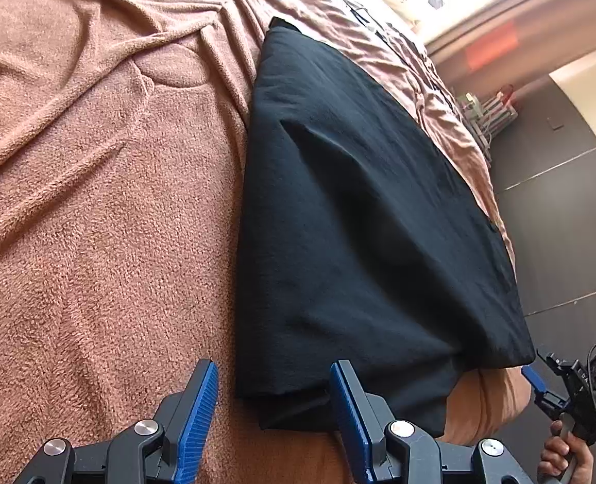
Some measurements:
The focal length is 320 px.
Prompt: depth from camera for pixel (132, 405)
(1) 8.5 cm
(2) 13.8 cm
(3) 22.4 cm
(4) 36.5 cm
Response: (1)

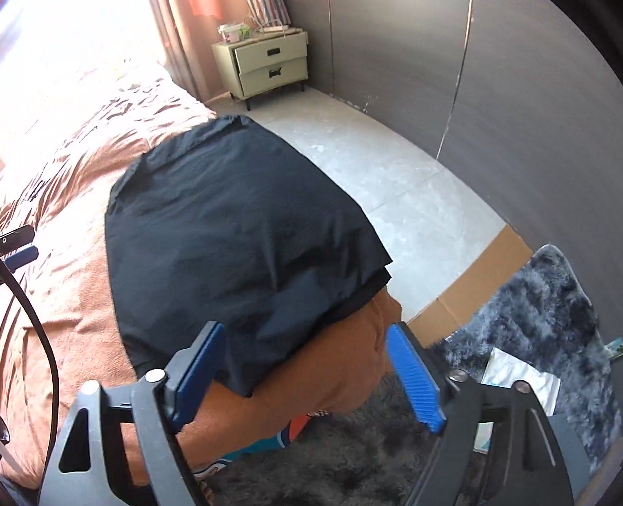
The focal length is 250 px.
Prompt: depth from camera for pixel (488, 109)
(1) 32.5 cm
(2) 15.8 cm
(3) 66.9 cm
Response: (3)

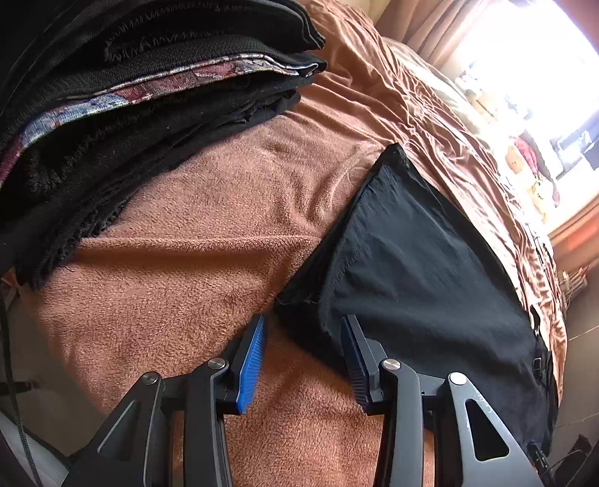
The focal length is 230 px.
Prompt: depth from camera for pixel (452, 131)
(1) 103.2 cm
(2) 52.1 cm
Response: (2)

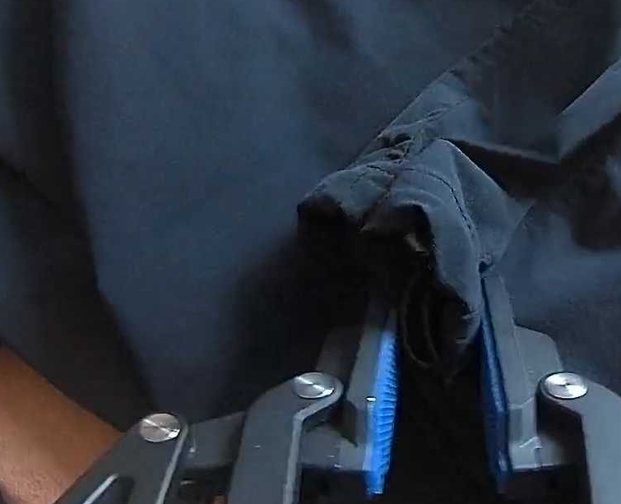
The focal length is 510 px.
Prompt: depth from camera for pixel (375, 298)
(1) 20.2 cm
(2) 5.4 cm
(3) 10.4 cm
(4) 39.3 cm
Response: (3)

